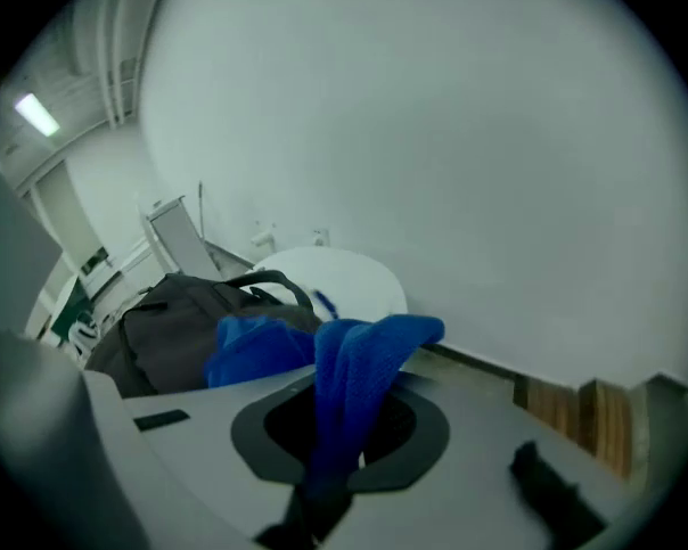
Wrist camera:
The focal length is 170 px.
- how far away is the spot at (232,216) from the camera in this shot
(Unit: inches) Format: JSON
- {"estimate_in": 35.2}
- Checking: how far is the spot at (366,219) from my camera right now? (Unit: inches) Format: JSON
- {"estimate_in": 18.1}
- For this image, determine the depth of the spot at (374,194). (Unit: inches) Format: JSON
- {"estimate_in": 15.8}
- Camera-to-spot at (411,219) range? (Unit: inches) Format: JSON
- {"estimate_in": 15.2}
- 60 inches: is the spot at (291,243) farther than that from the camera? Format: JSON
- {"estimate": false}
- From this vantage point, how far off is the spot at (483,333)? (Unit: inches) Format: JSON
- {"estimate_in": 17.9}
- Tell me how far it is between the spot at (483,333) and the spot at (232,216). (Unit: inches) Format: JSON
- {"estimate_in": 51.8}
